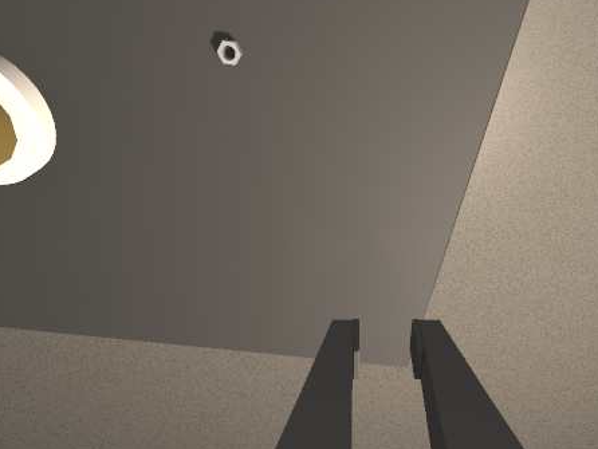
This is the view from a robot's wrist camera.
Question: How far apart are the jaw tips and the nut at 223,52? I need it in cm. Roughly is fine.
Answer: Around 22 centimeters.

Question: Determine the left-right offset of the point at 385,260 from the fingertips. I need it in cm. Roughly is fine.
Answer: Right: 2 centimeters.

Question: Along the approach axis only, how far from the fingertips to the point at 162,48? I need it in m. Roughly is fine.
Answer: Around 0.20 meters.

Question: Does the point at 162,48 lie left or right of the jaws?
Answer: Left.

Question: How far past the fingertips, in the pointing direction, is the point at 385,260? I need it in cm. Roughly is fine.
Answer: Around 20 centimeters.

